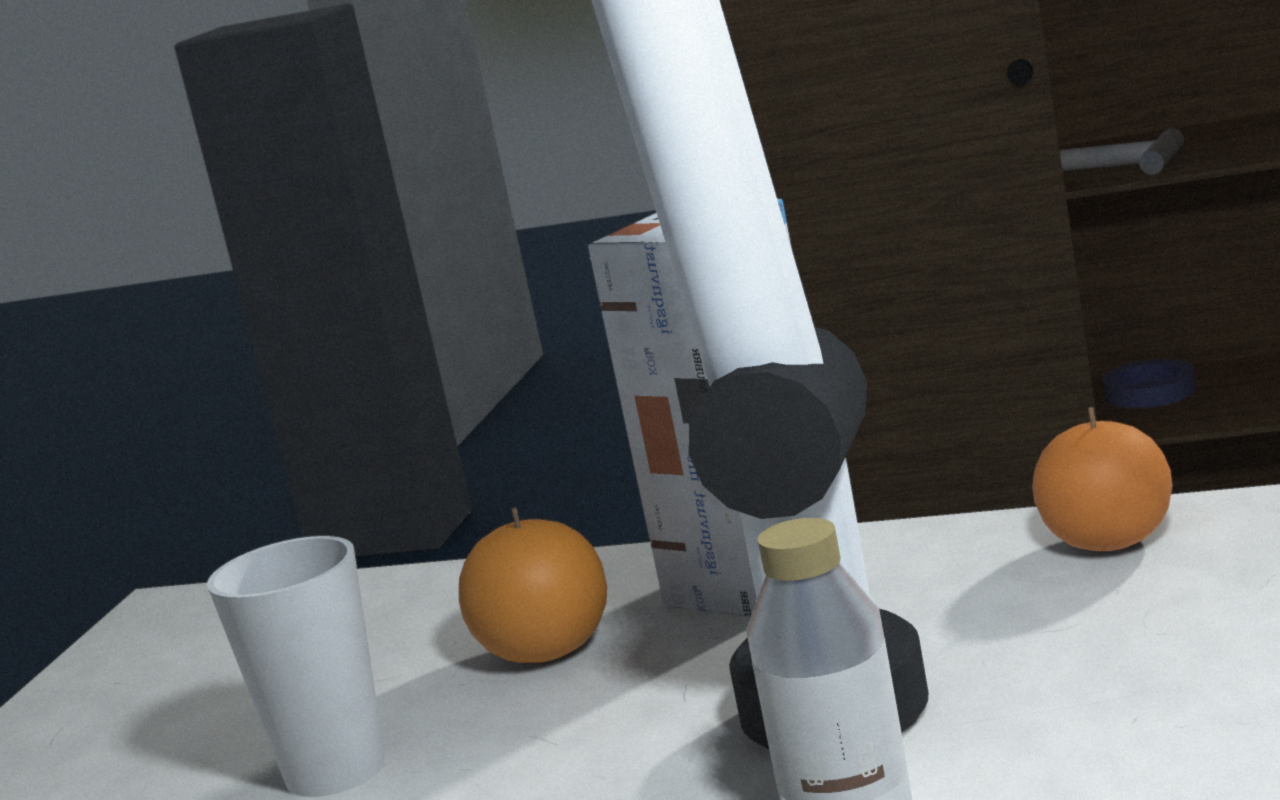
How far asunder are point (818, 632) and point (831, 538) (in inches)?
1.41

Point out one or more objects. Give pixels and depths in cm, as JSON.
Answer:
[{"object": "cup", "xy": [305, 659], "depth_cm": 88.7}]

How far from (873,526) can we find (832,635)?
336mm

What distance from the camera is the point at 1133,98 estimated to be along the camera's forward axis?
2.451 meters

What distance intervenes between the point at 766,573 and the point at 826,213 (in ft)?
5.079

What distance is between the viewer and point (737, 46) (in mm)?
2247

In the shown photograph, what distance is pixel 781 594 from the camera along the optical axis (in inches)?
30.26

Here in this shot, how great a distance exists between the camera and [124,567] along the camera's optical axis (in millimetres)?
3595

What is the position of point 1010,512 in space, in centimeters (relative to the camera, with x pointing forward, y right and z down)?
(107.3, 19.6, 6.0)

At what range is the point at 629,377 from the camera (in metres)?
1.002

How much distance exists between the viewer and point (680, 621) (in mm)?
1021

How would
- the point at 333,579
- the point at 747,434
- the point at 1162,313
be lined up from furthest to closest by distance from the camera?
the point at 1162,313 → the point at 333,579 → the point at 747,434

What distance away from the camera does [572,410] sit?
13.033 ft

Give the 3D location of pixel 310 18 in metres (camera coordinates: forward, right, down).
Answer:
(3.116, -0.506, -0.586)

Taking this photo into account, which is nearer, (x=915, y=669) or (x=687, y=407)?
(x=915, y=669)

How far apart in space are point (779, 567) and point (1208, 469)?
76.25 inches

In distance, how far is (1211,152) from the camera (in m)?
2.292

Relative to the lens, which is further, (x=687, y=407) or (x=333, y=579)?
(x=687, y=407)
